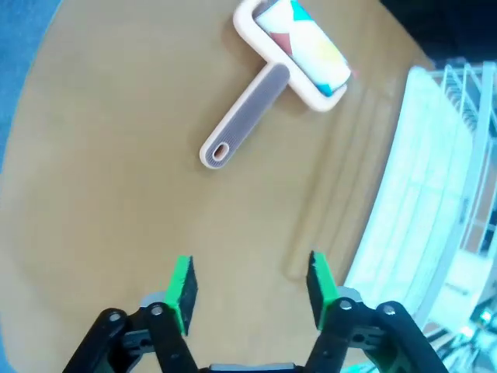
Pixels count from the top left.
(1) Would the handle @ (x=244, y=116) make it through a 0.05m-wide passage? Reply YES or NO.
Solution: YES.
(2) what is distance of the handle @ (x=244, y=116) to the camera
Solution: Roughly 0.248m.
